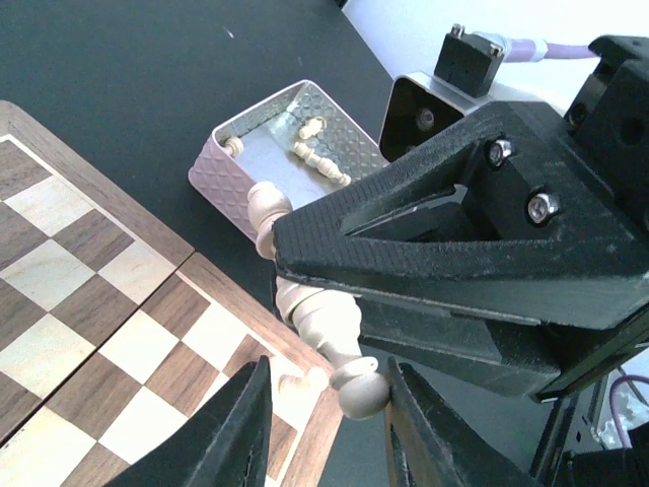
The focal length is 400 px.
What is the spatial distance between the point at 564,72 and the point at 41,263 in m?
0.660

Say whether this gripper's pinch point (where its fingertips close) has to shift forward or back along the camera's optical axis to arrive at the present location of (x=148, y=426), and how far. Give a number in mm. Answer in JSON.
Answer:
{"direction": "forward", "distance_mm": 98}

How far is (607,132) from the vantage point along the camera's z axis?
3.79 inches

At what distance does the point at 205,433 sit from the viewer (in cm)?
5.9

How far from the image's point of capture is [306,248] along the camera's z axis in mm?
92

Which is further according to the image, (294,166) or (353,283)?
(294,166)

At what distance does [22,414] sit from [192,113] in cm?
26.7

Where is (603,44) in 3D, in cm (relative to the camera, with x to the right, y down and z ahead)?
(7.2, -5.2, 10.2)

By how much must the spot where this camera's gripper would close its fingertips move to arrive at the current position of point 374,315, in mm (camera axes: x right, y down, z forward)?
(12, -15, 9)

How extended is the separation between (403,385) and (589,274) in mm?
43

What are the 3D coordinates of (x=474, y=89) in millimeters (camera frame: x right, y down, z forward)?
(57, -60, 152)

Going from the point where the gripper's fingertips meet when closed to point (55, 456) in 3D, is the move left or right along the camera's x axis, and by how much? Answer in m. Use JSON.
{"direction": "left", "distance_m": 0.116}

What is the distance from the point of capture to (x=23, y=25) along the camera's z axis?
298mm

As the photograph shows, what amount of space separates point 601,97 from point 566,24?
1.940ft

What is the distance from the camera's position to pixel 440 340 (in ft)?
0.344

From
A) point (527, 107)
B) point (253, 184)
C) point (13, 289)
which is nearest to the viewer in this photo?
point (527, 107)

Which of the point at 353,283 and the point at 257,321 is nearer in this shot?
the point at 353,283

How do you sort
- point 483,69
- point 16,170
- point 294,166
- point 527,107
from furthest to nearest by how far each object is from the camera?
1. point 294,166
2. point 16,170
3. point 483,69
4. point 527,107

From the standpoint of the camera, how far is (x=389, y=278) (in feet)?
0.288

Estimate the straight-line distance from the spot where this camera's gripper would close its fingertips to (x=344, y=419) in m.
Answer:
0.214

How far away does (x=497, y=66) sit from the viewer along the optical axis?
5.87 inches

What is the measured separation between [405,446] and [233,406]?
0.030m

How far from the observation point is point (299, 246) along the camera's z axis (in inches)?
3.64

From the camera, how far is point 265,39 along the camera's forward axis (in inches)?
19.43

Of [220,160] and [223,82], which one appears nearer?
[220,160]

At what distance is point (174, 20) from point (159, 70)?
0.289 feet

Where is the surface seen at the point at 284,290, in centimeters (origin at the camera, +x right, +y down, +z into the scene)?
(-1.0, 1.1, 9.6)
